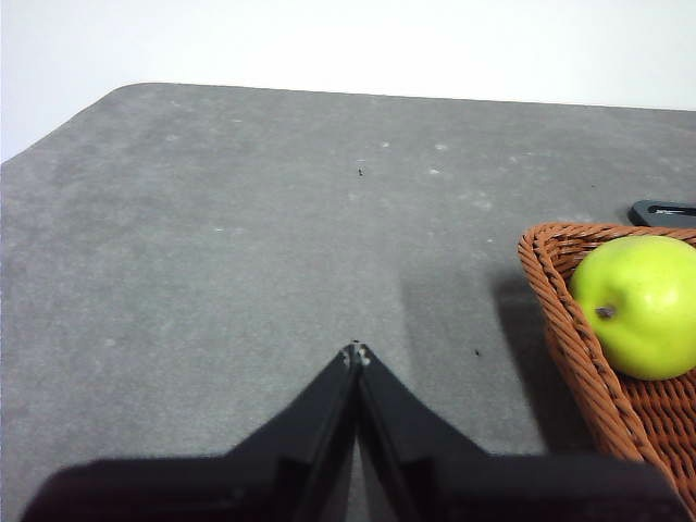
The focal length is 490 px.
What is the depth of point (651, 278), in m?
0.228
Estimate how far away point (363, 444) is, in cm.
11.4
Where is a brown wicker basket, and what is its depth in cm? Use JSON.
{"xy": [566, 315], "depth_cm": 23.1}
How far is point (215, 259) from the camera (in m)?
0.360
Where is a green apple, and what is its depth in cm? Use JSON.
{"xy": [641, 306], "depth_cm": 22.6}
